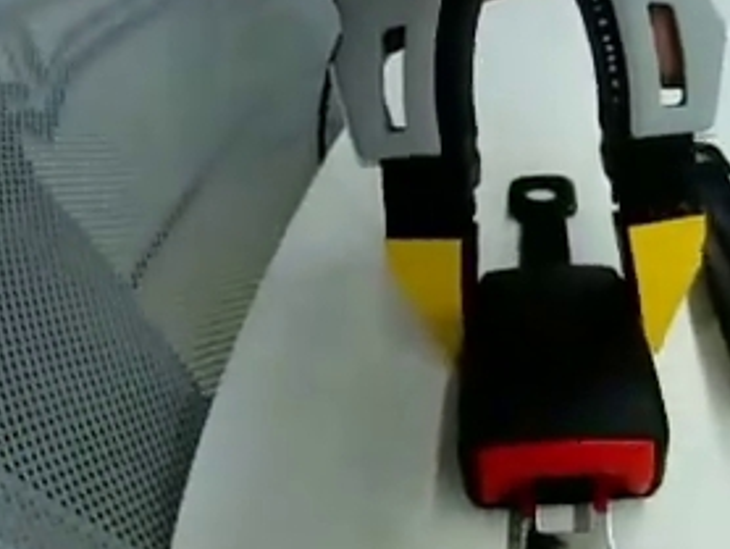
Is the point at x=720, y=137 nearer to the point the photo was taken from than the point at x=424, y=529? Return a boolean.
False
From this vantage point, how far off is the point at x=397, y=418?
It's about 17.1 cm away.
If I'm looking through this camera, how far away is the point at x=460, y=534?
Looks like 13.6 cm.
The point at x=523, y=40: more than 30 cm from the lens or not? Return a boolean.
True
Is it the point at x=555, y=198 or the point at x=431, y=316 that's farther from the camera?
The point at x=555, y=198 is further.
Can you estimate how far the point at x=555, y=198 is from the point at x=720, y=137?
My estimate is 11.4 cm.
